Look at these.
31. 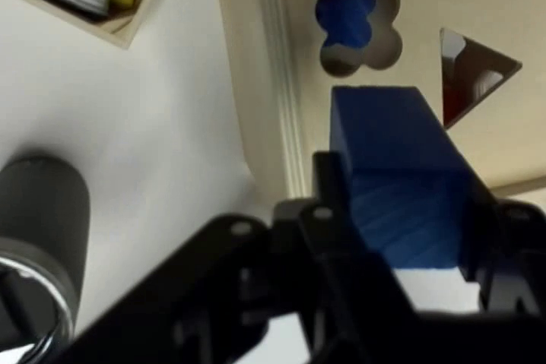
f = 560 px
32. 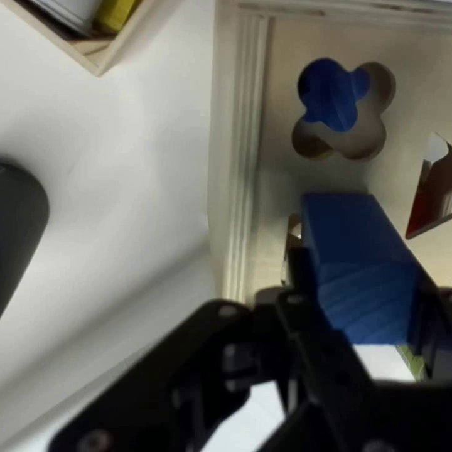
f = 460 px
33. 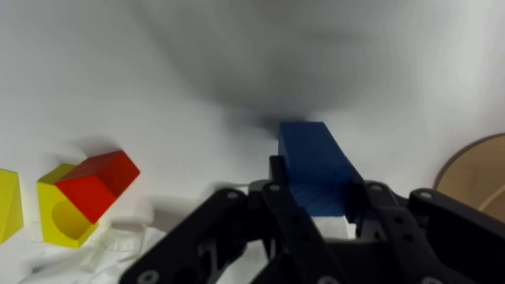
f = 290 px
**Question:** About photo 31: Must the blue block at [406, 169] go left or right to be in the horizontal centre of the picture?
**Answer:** Left

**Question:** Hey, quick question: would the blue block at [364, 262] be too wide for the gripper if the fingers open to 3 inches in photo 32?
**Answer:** No

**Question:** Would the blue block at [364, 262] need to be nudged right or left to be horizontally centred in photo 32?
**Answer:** Left

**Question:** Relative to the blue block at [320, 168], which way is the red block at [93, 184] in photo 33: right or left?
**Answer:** Left

